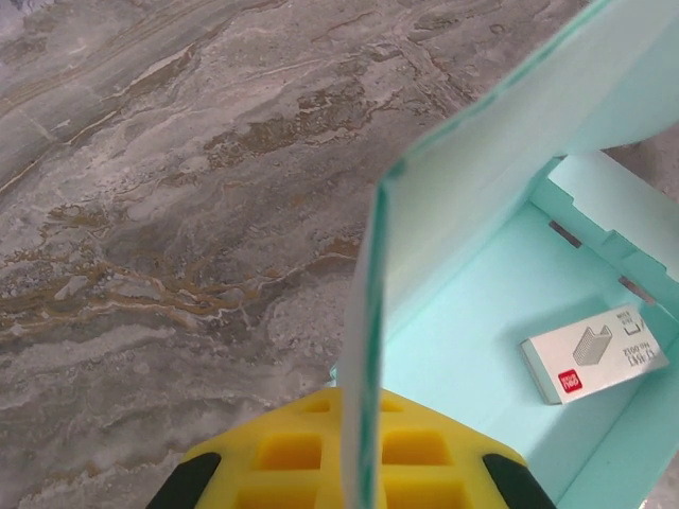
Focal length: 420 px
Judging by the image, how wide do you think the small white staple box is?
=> 30 mm.
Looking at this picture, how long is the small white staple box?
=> 56 mm.
